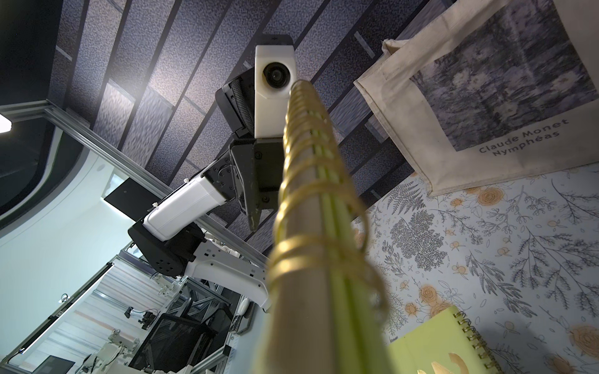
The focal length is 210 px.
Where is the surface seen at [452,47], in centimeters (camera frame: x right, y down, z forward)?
(21.5, -18.9, 30.0)

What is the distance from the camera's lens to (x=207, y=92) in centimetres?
58.9

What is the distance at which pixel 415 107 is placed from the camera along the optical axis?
393 millimetres

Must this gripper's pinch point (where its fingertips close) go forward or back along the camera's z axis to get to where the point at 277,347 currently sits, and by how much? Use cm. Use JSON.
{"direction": "back", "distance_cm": 6.1}

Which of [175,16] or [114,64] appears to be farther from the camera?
[114,64]

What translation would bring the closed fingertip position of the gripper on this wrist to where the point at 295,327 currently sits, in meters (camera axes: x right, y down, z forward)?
(-0.002, -0.029, -0.061)

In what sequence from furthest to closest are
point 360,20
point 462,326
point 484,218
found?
1. point 360,20
2. point 484,218
3. point 462,326

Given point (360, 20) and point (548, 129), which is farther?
point (360, 20)

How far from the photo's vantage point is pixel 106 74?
23.17 inches

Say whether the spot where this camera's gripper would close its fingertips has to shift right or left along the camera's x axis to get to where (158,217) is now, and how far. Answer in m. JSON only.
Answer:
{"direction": "left", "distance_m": 0.264}

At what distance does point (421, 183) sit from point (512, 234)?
23.3 cm

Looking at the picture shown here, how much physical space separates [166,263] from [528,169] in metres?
0.674

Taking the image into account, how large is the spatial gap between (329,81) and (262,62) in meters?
0.443

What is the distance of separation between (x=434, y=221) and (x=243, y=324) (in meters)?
0.756

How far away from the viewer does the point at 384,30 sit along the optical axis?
497 mm

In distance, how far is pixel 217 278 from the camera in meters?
0.440

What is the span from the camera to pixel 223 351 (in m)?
0.778

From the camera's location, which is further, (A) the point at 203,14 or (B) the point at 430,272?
(A) the point at 203,14

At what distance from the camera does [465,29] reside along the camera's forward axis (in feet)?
0.920

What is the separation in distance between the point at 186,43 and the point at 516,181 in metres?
0.769

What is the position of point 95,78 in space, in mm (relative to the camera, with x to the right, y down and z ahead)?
(-591, -293, 598)

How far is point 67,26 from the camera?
54.1 centimetres

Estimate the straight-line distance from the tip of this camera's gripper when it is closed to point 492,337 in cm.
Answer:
33.2

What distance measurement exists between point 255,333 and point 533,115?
0.865m

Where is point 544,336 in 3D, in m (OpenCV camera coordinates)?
(0.280, 0.159, 0.241)

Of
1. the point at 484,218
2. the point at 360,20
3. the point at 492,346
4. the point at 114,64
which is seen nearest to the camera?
the point at 492,346

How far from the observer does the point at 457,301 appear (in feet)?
1.075
